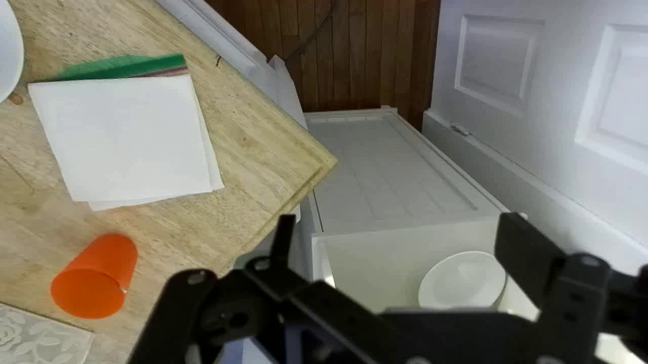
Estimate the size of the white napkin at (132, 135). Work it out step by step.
True size ≈ 17.3 cm
Edge pixels: (52, 149), (204, 123)
Size in pixels = sqrt((204 - 52)^2 + (149 - 123)^2) = 154 px
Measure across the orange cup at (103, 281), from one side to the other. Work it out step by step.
True size ≈ 7.4 cm
Edge pixels: (78, 255), (123, 302)
Size in pixels = sqrt((123 - 78)^2 + (302 - 255)^2) = 65 px
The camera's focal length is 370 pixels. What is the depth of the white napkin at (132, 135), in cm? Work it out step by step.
Distance = focal length * true size / size in pixels = 370 * 17.3 / 154 = 41.6 cm
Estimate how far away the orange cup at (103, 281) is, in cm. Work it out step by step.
Distance = focal length * true size / size in pixels = 370 * 7.4 / 65 = 42.1 cm
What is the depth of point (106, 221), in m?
0.48
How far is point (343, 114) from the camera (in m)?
1.31
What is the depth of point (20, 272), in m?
0.49
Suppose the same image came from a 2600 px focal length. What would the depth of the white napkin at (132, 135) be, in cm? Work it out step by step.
Distance = focal length * true size / size in pixels = 2600 * 17.3 / 154 = 292.1 cm
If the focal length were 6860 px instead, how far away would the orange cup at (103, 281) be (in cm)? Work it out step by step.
Distance = focal length * true size / size in pixels = 6860 * 7.4 / 65 = 781.0 cm
